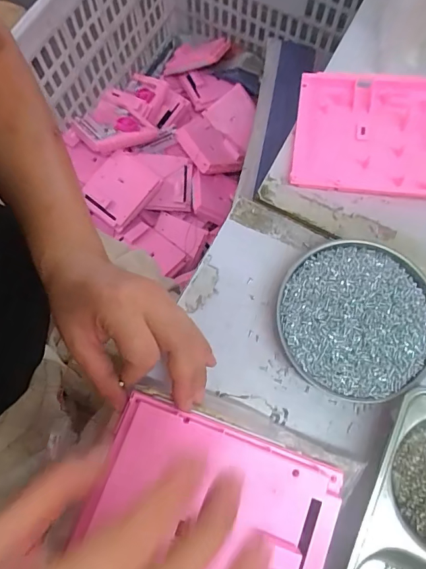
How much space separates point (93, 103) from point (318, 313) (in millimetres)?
937

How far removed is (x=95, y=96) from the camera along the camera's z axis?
1.03 meters

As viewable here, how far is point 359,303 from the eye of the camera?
0.34 m

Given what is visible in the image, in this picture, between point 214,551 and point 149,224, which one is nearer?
point 214,551

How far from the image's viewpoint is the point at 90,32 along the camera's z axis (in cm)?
93.4

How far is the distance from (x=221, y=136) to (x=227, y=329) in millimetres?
826

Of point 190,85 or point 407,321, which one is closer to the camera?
point 407,321

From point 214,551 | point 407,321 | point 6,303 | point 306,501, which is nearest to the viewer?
point 214,551

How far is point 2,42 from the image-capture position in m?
0.33

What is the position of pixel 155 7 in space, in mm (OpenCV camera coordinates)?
(-147, -717, 1077)

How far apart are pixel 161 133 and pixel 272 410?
840 mm

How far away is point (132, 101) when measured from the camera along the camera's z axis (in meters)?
1.06

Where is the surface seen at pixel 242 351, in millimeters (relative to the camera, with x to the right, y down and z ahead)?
(26, 59, 352)

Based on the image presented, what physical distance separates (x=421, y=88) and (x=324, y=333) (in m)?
0.27

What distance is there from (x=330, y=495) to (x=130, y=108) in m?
1.01

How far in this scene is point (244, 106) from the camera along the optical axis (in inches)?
43.04

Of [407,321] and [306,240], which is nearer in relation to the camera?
[407,321]

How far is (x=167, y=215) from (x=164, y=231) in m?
0.04

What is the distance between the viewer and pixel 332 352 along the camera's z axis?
331 millimetres

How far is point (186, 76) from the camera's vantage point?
1105 mm

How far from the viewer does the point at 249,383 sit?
1.128 ft

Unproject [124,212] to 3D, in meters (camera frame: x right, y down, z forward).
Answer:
(-0.206, -0.169, 0.967)

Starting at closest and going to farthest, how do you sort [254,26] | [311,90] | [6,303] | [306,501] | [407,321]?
[306,501]
[407,321]
[6,303]
[311,90]
[254,26]
